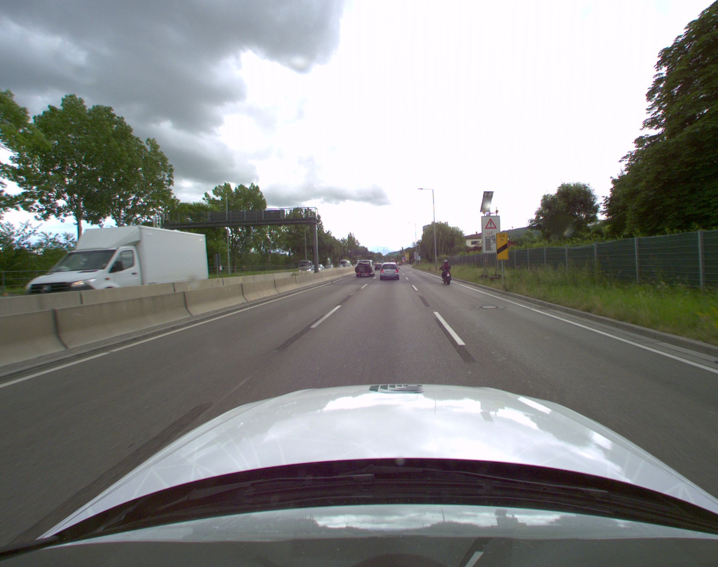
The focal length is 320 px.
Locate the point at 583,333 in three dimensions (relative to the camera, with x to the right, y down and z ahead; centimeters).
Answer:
(472, 103, 644)

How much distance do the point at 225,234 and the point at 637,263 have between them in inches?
2442

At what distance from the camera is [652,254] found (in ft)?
31.1

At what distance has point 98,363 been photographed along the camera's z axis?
18.8 ft

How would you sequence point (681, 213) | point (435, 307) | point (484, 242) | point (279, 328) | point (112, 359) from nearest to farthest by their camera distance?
1. point (112, 359)
2. point (279, 328)
3. point (435, 307)
4. point (681, 213)
5. point (484, 242)

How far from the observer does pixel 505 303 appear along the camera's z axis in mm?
11493

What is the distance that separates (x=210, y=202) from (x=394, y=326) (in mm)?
62431

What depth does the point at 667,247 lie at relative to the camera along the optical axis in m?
9.65

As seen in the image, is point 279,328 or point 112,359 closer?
point 112,359

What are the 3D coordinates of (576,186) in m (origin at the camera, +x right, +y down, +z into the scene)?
(20.50, -9.01, 28.14)

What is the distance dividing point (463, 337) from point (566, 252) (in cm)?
1330

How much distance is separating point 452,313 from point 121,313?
816 cm

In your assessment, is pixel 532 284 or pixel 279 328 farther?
pixel 532 284

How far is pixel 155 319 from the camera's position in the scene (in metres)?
8.67

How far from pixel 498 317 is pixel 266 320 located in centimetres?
637

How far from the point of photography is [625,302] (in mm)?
7907

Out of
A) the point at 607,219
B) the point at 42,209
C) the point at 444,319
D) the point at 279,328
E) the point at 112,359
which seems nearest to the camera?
the point at 112,359

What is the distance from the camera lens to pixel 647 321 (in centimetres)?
636

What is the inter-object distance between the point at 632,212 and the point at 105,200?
44954 mm

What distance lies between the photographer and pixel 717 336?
4.97 meters

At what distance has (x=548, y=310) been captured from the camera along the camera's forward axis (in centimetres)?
943

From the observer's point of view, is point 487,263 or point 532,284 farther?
point 487,263

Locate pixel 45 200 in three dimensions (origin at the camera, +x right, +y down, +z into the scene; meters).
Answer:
(-27.76, -7.43, 31.62)
